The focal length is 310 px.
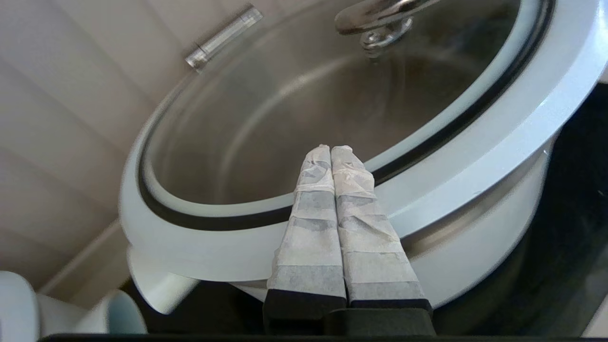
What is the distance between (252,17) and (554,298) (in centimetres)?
42.2

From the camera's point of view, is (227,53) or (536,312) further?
(227,53)

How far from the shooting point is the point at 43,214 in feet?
1.24

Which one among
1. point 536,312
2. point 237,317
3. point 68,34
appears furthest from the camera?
point 68,34

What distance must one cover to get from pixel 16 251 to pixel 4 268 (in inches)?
1.02

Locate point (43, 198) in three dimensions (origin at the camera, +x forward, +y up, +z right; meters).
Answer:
(0.370, -0.029, -0.318)

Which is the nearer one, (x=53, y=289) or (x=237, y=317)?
(x=237, y=317)

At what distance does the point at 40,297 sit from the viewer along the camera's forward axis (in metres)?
0.24

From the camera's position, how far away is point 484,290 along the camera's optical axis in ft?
0.69

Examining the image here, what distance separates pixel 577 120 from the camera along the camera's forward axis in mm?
254

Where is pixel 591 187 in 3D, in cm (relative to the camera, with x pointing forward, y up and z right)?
(22.3, -0.9, 20.8)

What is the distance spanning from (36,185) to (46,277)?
0.14m

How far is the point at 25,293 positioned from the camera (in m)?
0.23

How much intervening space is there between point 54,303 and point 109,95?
0.769 ft

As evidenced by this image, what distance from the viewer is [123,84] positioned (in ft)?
1.22

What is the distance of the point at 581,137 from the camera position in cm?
24.4

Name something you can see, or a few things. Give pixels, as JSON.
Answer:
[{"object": "lid", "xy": [265, 128]}, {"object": "pot", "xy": [475, 256]}]

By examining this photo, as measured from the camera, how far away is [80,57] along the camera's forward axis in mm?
336
